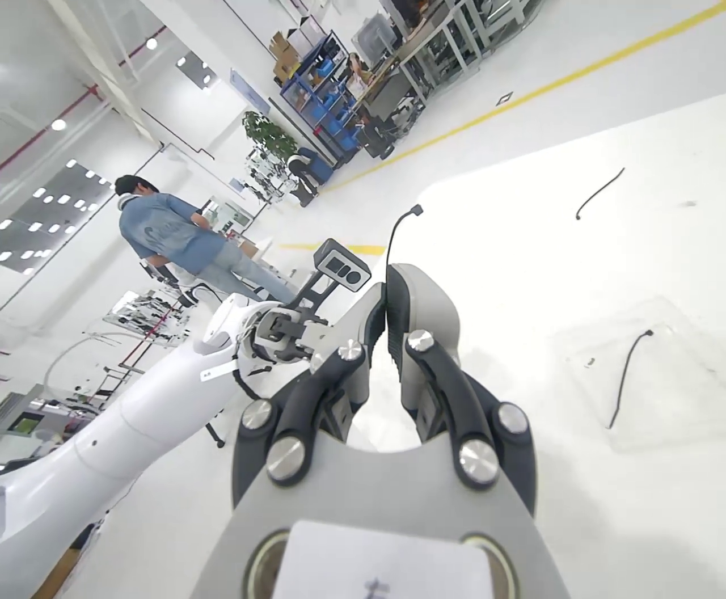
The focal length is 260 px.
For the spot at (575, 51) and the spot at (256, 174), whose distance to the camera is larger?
I think the spot at (256, 174).

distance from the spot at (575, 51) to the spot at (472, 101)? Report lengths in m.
The distance is about 0.94 m.

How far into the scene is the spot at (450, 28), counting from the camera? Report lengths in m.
It's 3.03 m away.

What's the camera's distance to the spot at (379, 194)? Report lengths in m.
That's 2.95 m.

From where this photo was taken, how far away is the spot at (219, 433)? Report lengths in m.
Roughly 2.22 m.

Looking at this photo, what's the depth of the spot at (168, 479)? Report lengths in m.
It's roughly 2.32 m from the lens.

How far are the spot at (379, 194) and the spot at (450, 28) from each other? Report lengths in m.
~2.18 m

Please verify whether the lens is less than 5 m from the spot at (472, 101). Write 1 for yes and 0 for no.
1

